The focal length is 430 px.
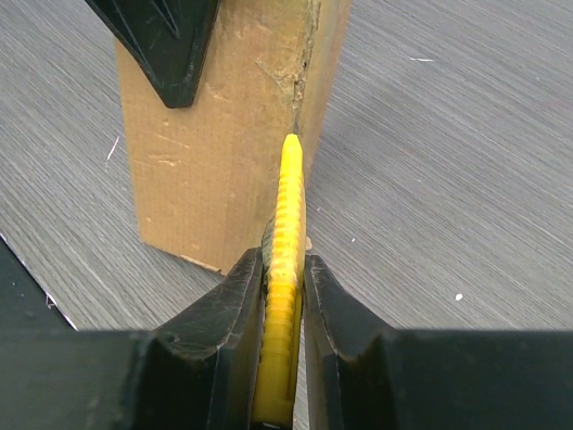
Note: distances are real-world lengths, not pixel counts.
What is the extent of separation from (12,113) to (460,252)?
37.0 cm

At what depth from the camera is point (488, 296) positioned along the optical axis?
0.935ft

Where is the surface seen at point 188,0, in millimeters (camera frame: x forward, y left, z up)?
(156, 36, 79)

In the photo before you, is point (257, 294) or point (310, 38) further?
point (310, 38)

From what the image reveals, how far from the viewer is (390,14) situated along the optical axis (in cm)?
44.2

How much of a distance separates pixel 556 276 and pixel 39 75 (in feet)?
1.465

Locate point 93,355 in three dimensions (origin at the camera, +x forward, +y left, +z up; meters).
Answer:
(0.033, 0.015, -0.011)

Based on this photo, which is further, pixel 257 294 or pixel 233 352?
pixel 257 294

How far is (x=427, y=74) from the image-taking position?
1.303 feet

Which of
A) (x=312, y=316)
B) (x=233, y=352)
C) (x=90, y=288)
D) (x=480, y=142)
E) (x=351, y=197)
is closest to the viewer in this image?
(x=233, y=352)

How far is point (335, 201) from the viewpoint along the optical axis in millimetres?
319

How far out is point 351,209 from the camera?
0.316 metres

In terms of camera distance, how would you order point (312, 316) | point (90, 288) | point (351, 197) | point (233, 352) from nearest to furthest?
point (233, 352) → point (312, 316) → point (90, 288) → point (351, 197)

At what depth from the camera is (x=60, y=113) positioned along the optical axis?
1.149 feet

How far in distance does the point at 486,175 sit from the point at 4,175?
0.373m

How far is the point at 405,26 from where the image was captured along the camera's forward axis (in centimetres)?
43.3

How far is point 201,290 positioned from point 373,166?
0.164m

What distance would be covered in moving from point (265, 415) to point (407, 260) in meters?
0.225

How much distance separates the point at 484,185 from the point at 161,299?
0.844ft

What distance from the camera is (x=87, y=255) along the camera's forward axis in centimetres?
28.7

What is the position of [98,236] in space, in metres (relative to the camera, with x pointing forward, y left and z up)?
(0.295, 0.131, -0.015)

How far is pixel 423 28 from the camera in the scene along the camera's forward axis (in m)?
0.433
